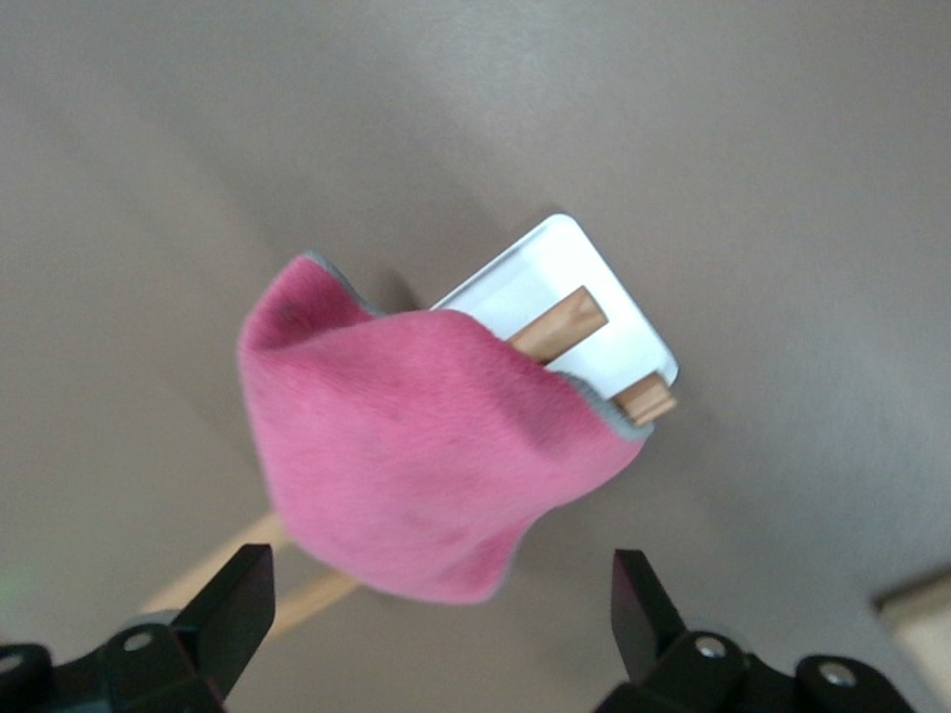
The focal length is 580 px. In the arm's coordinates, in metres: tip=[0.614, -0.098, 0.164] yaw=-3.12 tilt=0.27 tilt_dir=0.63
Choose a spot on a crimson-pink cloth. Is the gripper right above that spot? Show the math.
Crimson-pink cloth: at (418, 441)
Where the gripper would land: (478, 507)
Offset right in the picture ≈ -0.016 m
Offset up in the picture ≈ 0.028 m
Picture right, in the arm's axes = (cos(yaw), sin(yaw)) = (cos(-3.12), sin(-3.12)) = (-1.000, -0.022)
Picture up, in the arm's axes = (-sin(yaw), cos(yaw)) = (0.022, -1.000)
Move = offset right × picture right + offset up × picture up = -0.016 × (-1.000, -0.022) + 0.028 × (0.022, -1.000) = (0.017, -0.028) m
New position = tip + move = (0.614, -0.098) + (0.017, -0.028) = (0.631, -0.126) m
Distance to move = √(0.017² + (-0.028)²) = 0.033 m
Lined up (within 0.02 m)? 0.033 ≥ 0.02, so no
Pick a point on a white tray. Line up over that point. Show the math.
White tray: at (553, 260)
Where the gripper would land: (478, 507)
Offset right in the picture ≈ 0.014 m
Offset up in the picture ≈ 0.079 m
Picture right, in the arm's axes = (cos(yaw), sin(yaw)) = (cos(-3.12), sin(-3.12)) = (-1.000, -0.022)
Picture up, in the arm's axes = (-sin(yaw), cos(yaw)) = (0.022, -1.000)
Move = offset right × picture right + offset up × picture up = 0.014 × (-1.000, -0.022) + 0.079 × (0.022, -1.000) = (-0.012, -0.079) m
New position = tip + move = (0.614, -0.098) + (-0.012, -0.079) = (0.602, -0.177) m
Distance to move = √((-0.012)² + (-0.079)²) = 0.080 m
Lined up to begin with (within 0.02 m)? 0.080 ≥ 0.02, so no
